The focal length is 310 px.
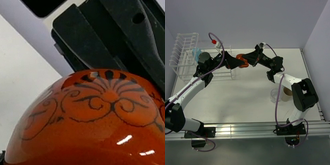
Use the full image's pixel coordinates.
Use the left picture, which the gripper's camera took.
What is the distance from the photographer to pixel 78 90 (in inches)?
4.90

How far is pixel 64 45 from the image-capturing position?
0.715 feet

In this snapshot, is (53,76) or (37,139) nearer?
(37,139)

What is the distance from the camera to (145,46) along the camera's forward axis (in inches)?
6.47

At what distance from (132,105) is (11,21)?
0.77 metres

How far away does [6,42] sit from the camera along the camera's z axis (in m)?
0.73

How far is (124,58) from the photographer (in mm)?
178

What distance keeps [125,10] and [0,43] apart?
57.2 cm

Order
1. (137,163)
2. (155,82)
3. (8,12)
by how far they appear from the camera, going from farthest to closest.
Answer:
1. (8,12)
2. (155,82)
3. (137,163)

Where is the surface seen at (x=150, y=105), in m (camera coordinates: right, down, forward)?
(0.027, 0.009, 0.122)

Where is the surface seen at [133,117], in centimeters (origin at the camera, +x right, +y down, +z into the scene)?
(1.9, 1.3, 11.3)

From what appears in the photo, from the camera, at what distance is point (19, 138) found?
123 millimetres

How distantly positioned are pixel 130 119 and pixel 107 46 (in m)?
0.08

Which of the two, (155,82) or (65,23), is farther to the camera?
(65,23)

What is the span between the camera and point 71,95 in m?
0.12

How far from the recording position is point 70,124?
0.366ft

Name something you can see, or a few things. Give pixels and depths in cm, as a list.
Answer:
- cup (99,164): 10.4 cm
